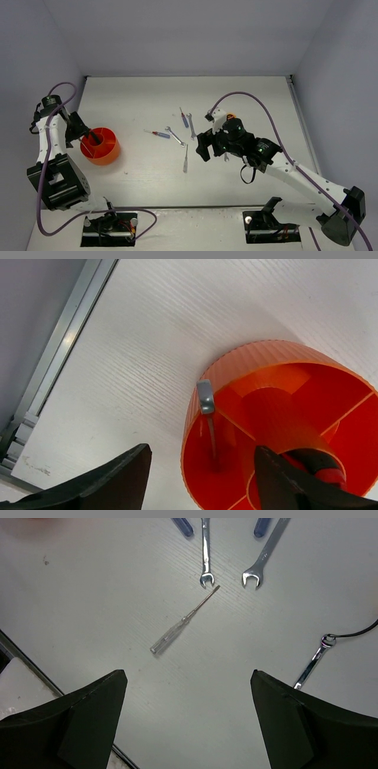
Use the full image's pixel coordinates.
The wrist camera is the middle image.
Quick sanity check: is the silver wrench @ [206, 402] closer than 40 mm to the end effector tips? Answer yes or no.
Yes.
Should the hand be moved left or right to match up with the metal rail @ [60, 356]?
Hmm, left.
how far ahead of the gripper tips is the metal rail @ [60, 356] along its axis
12.3 cm in the pointing direction.
